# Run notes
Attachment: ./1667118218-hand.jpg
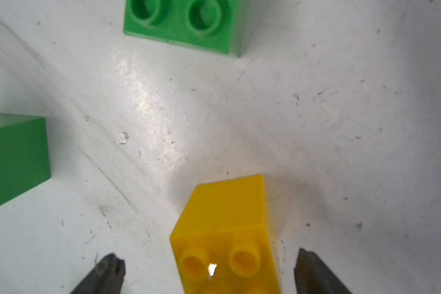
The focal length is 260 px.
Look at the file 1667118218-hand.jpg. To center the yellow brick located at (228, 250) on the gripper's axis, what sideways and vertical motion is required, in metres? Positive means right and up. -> [0.01, 0.02]
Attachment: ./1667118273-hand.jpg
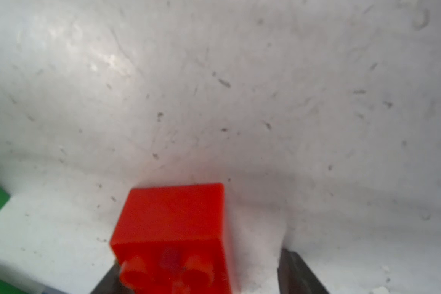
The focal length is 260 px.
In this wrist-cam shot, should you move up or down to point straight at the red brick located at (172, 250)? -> up
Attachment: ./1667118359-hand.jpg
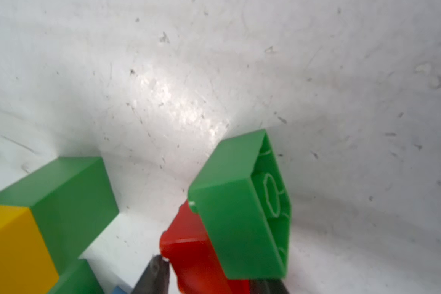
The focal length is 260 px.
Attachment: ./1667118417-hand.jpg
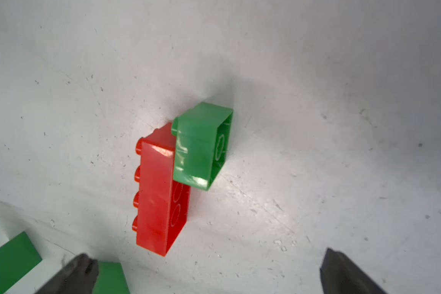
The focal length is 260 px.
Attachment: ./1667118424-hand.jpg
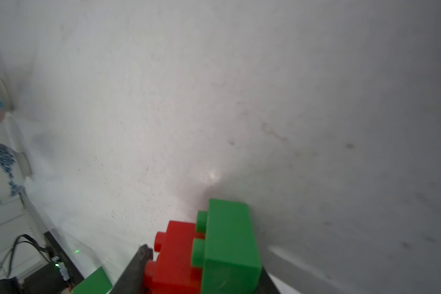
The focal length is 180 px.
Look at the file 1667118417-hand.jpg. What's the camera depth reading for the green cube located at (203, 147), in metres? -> 0.12
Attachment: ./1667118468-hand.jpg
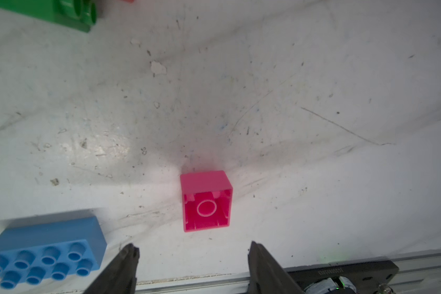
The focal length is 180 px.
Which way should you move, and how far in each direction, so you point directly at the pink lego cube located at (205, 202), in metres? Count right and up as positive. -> [0.01, 0.01]
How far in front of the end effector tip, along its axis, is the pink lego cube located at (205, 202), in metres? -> 0.03
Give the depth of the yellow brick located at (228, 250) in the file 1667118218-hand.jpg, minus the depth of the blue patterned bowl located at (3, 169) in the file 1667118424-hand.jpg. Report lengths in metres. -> -0.25
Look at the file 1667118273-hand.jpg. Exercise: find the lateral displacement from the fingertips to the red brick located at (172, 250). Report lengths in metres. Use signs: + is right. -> -0.01
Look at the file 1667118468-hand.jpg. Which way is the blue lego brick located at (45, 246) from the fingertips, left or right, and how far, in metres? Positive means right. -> -0.10
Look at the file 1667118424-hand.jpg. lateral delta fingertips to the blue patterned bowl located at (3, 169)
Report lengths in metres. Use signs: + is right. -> -0.36
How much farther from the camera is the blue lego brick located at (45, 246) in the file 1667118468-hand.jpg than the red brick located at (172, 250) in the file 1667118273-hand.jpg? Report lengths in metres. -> 0.05
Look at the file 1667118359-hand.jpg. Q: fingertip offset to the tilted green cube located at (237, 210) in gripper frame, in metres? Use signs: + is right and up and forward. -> [0.01, 0.04, -0.01]
